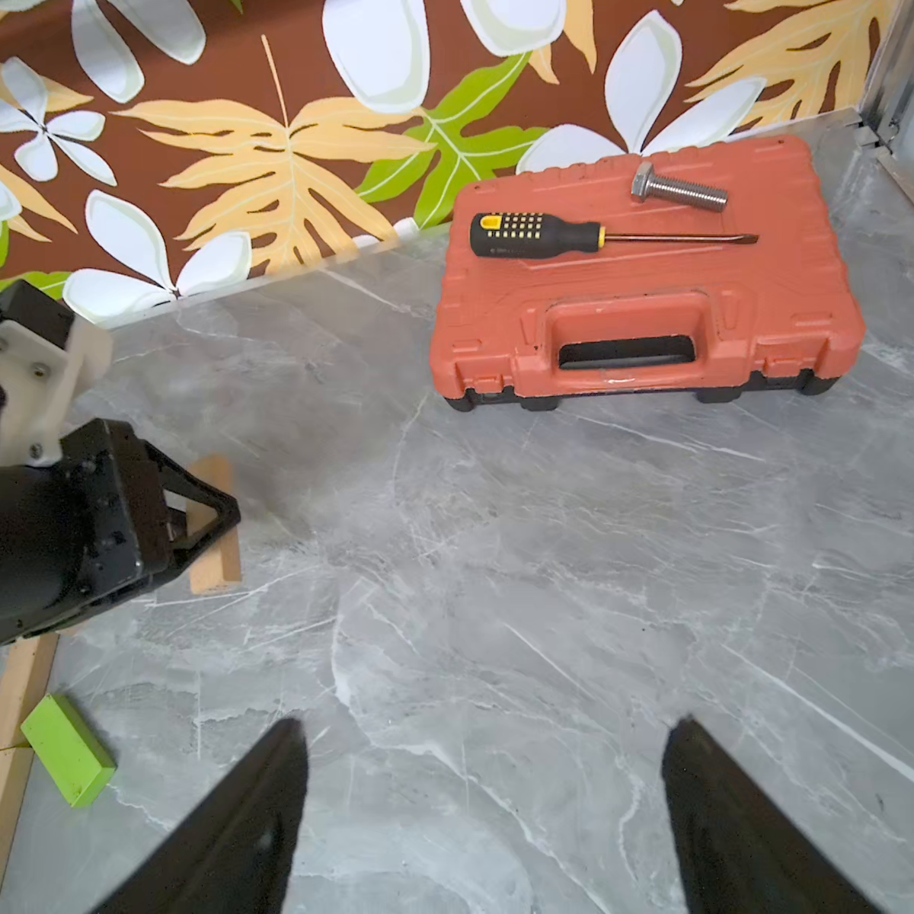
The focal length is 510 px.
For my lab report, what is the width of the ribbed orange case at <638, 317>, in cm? About 26.0 centimetres.
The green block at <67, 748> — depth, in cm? About 32.7 centimetres.
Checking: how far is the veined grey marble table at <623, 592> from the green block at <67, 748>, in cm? About 36.4 centimetres.
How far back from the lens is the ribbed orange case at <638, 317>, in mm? About 340 millimetres.
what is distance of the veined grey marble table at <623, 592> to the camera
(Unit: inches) About 12.2 inches.
